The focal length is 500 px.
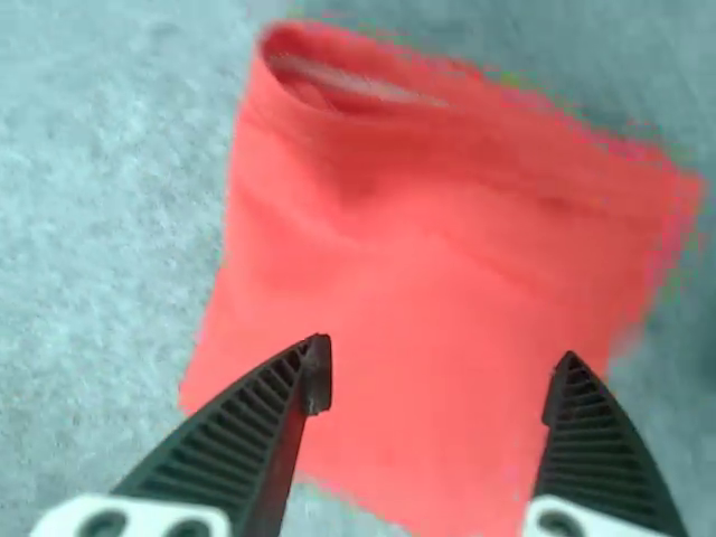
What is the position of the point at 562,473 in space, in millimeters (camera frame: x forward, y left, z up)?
(85, -32, -34)

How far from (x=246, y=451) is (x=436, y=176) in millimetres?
119

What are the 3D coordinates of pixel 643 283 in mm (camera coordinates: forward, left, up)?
(181, -98, -5)

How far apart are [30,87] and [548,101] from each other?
219mm

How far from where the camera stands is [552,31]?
17.4 cm

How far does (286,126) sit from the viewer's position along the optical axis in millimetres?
193

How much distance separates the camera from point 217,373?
226 mm

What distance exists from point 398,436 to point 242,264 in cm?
9.8

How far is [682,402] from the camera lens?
0.19m

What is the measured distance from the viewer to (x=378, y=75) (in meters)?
0.19

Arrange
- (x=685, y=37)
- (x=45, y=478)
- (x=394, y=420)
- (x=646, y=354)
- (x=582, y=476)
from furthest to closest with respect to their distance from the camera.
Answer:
1. (x=45, y=478)
2. (x=394, y=420)
3. (x=646, y=354)
4. (x=685, y=37)
5. (x=582, y=476)

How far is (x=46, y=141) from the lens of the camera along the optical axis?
22.5cm

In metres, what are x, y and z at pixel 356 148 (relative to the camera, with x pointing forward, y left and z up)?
(0.188, 0.005, 0.045)

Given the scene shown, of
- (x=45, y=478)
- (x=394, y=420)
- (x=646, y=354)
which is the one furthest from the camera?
(x=45, y=478)

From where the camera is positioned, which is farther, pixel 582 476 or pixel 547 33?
pixel 547 33

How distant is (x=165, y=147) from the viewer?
0.21m

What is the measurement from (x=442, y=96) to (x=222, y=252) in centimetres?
11.0

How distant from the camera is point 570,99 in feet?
0.58

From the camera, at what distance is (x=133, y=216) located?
22.2cm

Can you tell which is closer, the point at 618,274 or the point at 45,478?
the point at 618,274

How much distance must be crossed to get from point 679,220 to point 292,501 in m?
0.20

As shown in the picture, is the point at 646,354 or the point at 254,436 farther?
the point at 646,354
